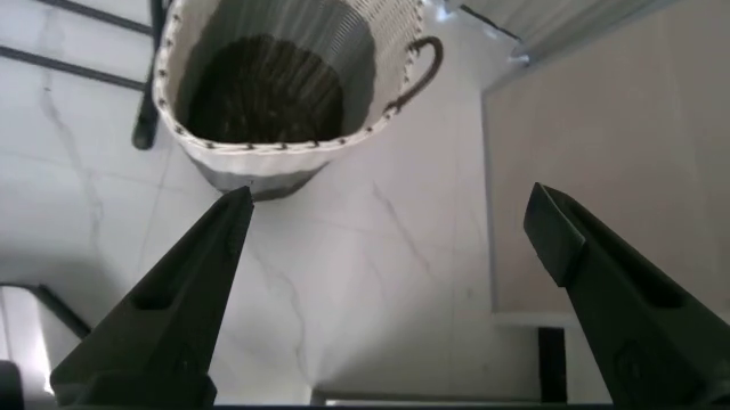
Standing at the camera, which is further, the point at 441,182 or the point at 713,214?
the point at 441,182

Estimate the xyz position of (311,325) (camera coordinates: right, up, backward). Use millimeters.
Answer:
(-117, -280, -859)

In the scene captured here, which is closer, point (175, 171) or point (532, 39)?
point (175, 171)

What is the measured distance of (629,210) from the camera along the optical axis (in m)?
0.86

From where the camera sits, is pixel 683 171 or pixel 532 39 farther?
pixel 532 39

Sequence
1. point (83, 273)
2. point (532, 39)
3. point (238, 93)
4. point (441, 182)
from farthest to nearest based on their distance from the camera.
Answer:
point (532, 39) → point (441, 182) → point (238, 93) → point (83, 273)

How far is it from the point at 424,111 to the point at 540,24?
640 millimetres

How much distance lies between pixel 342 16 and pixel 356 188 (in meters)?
0.41

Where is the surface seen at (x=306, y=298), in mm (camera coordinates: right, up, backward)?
(-131, -220, -866)

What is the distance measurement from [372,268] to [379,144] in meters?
0.35

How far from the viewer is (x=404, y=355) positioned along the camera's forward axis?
0.95m

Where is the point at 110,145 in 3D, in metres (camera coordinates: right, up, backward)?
(-0.512, 0.122, -0.745)

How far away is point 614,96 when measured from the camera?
3.070 feet

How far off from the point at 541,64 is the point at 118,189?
47.41 inches

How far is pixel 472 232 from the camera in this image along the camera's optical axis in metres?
1.14

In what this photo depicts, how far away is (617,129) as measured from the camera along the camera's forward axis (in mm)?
912

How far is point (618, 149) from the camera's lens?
2.954 feet

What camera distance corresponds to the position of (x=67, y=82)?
733mm

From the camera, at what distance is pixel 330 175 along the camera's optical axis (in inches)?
37.93

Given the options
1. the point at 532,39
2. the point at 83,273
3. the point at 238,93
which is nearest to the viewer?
the point at 83,273

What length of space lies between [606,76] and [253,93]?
90.8 centimetres

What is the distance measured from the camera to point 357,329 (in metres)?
0.91

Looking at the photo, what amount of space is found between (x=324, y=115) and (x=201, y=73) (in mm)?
288
